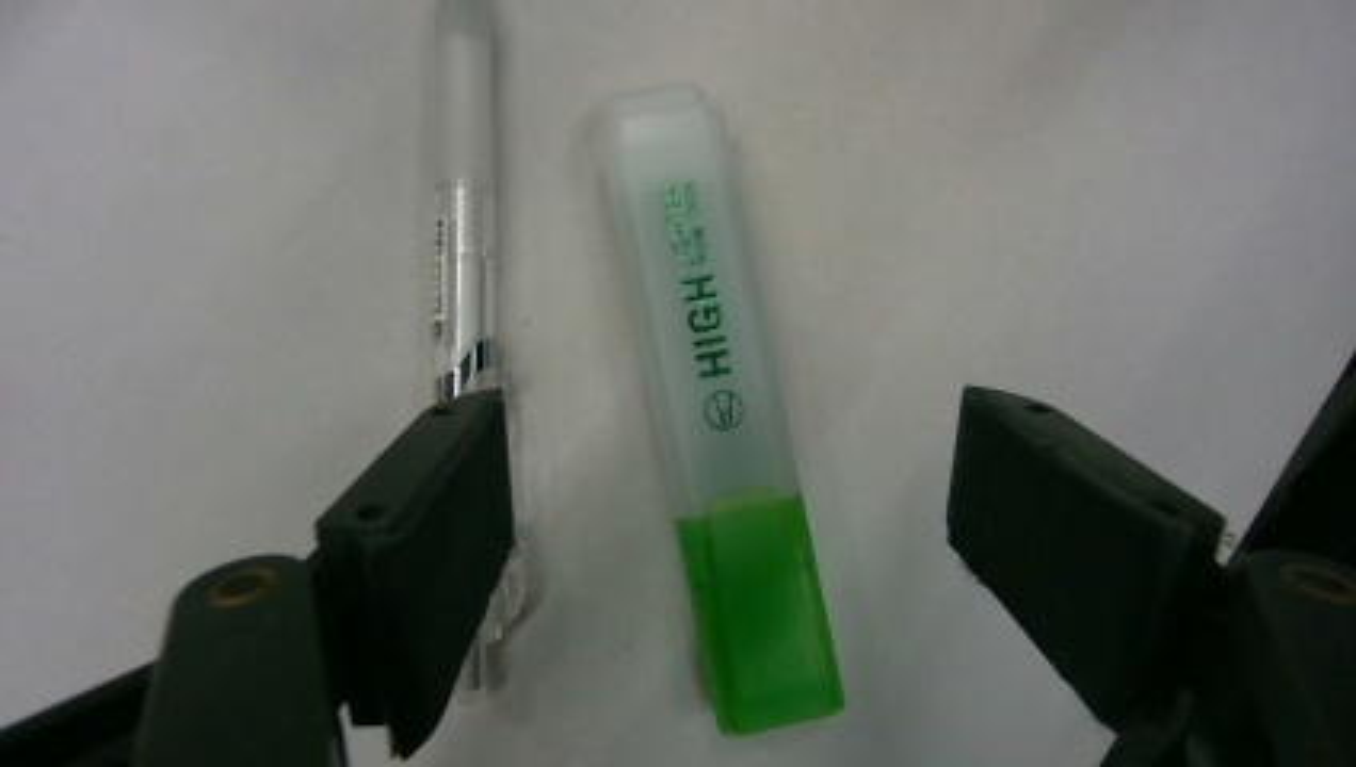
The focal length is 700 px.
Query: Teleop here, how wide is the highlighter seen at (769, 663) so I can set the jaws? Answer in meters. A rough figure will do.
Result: 0.02
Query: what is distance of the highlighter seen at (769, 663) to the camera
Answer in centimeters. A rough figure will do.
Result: 12
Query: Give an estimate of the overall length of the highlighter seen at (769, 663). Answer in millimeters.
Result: 118
